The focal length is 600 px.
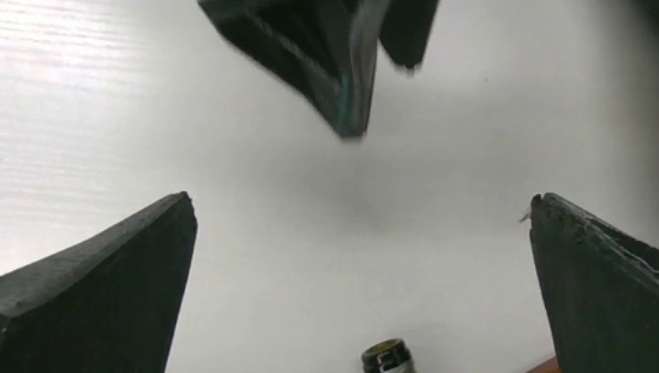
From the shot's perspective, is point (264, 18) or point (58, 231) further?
point (58, 231)

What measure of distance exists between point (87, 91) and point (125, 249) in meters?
0.258

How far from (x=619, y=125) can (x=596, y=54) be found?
5.7 cm

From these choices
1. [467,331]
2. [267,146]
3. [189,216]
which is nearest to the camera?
[189,216]

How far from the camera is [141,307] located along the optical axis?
0.118m

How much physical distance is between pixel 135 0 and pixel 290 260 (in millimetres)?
179

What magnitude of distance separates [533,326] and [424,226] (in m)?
0.106

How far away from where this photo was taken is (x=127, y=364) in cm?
11.2

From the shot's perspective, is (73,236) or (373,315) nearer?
(73,236)

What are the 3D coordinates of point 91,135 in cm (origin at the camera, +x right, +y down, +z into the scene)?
(-13.2, -2.9, 33.9)

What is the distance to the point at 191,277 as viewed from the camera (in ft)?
1.145

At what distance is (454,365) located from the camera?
1.276 ft

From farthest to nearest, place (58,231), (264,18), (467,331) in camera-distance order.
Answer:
(467,331) → (58,231) → (264,18)

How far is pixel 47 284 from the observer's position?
0.092 meters

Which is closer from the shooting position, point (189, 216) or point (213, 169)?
point (189, 216)

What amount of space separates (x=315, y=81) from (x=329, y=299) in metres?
0.176

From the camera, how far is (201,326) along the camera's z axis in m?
0.349

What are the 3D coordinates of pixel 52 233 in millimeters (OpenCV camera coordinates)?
(-148, 24, 332)

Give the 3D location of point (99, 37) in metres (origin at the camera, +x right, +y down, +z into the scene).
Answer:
(-0.131, -0.086, 0.343)

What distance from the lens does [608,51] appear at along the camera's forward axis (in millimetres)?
437

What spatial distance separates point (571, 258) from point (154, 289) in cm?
8.4

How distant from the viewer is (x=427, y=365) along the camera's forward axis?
1.260 ft

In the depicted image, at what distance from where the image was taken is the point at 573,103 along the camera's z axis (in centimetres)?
42.5
